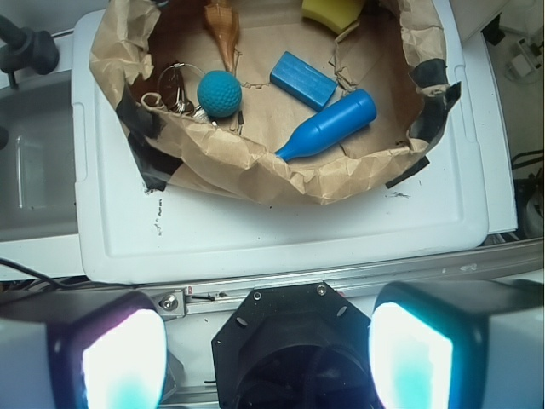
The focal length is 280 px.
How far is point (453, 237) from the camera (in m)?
0.28
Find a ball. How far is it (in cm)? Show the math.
Location: (219, 93)
Edges: (219, 71), (219, 118)
Size in the image = 118 - 71 = 47 px
True size: about 4.3 cm
Depth = focal length * true size / size in the image = 280 * 4.3 / 47 = 25.6 cm
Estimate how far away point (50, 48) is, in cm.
30.6
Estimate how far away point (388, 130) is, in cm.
27.1
